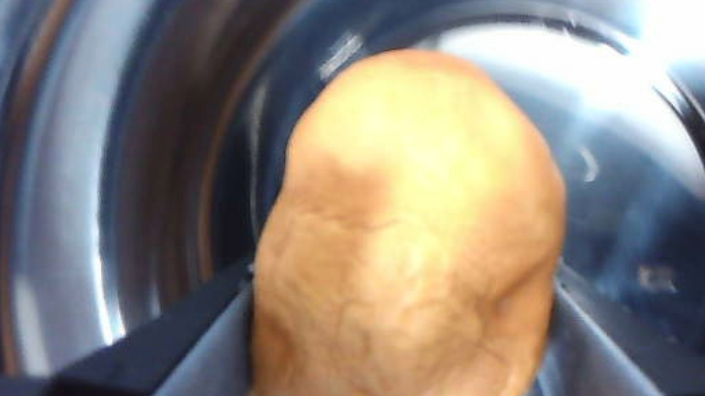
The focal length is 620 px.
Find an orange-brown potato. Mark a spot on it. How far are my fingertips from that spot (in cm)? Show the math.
Where the fingertips would meet: at (412, 294), depth ≈ 12.3 cm
Orange-brown potato: at (410, 245), depth ≈ 8.5 cm
Ahead = object depth - fingertip depth = 8.5 - 12.3 = -3.8 cm
Right of the fingertips ≈ -0.1 cm
Down from the fingertips ≈ -1.6 cm
Distance = √(ahead² + right² + down²) = √((-3.8)² + (-0.1)² + (-1.6)²) = 4.1 cm
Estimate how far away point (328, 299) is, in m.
0.086
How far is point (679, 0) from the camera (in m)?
0.156
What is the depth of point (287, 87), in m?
0.168
